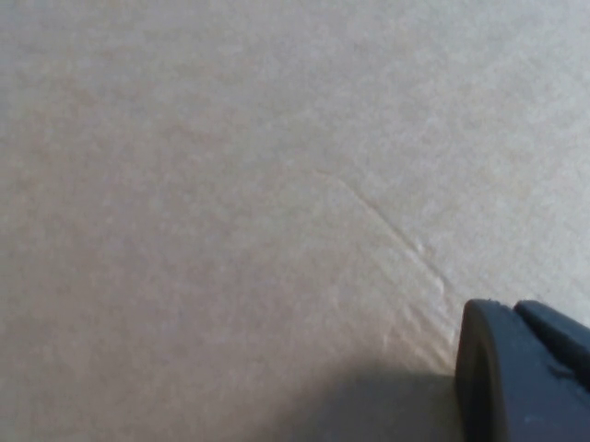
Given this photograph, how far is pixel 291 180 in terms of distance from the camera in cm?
14.0

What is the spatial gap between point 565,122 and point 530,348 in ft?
0.31

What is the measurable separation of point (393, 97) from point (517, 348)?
8.7 cm

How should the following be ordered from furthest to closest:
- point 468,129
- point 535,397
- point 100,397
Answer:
point 468,129, point 100,397, point 535,397

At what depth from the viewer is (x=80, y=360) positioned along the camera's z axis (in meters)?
0.11

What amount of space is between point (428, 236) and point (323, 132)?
0.04 meters

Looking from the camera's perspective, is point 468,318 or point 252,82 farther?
point 252,82

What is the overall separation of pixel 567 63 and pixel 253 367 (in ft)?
0.45

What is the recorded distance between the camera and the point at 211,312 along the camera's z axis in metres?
0.12

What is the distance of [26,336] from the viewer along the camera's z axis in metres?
0.12

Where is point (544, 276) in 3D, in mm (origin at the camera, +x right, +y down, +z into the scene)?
(61, 12, 136)

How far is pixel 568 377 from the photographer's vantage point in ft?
0.28

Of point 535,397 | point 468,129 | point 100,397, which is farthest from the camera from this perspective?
point 468,129

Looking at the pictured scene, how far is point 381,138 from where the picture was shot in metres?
0.15

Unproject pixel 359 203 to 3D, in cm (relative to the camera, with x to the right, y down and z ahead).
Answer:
(1.7, -0.6, 13.9)

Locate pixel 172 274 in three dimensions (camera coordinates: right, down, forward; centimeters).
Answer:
(-2.6, 1.0, 12.5)

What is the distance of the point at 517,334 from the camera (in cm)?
9.8

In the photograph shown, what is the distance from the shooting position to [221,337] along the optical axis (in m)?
0.12

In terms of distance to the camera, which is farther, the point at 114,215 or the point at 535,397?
the point at 114,215

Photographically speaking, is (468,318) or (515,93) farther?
(515,93)

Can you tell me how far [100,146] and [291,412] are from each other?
0.263 ft

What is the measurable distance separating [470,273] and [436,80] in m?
0.06

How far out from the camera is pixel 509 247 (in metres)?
0.14
